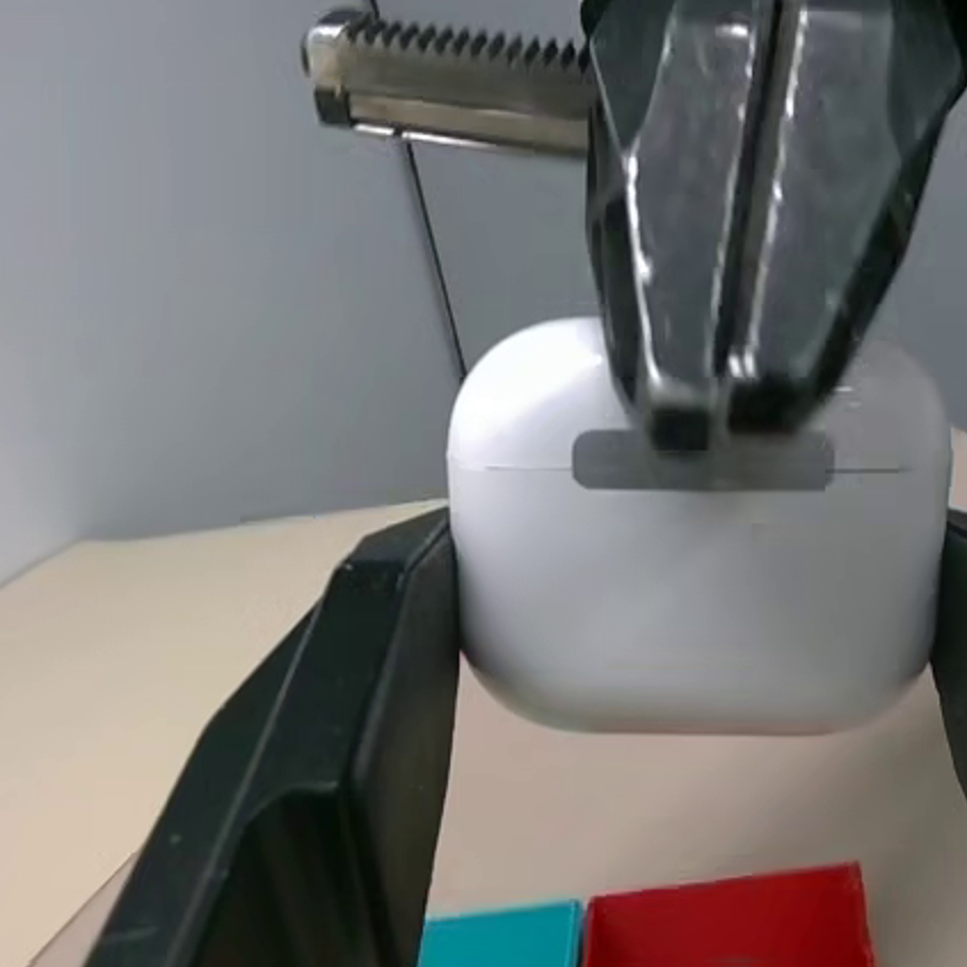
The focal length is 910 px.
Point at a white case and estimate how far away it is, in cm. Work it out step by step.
Location: (698, 542)
Opposite edges: (450, 513), (940, 555)
Span in the image = √((940 - 450)² + (555 - 513)²) = 492 px
Actual span ≈ 4.7 cm
Distance from the camera = focal length · actual span / span in the image = 910 · 4.7 / 492 = 8.7 cm
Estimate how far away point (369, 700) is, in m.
0.065
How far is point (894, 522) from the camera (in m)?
0.084
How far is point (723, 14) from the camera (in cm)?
6.9
